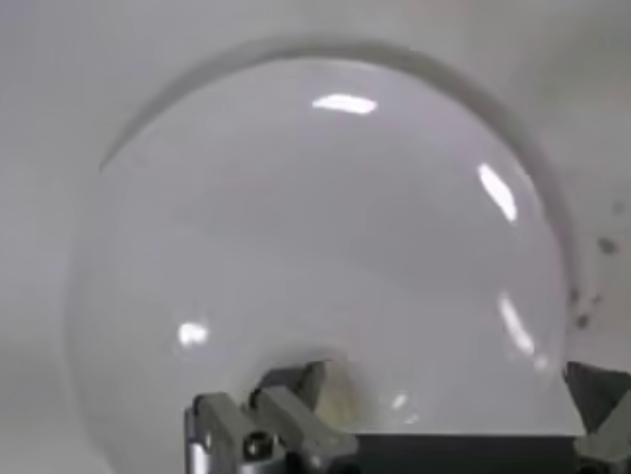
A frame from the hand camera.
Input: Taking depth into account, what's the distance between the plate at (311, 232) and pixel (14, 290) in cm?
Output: 19 centimetres
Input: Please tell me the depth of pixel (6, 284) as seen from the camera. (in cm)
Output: 44 centimetres
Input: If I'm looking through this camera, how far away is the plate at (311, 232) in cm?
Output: 43 centimetres
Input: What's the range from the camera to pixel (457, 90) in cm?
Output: 43 centimetres
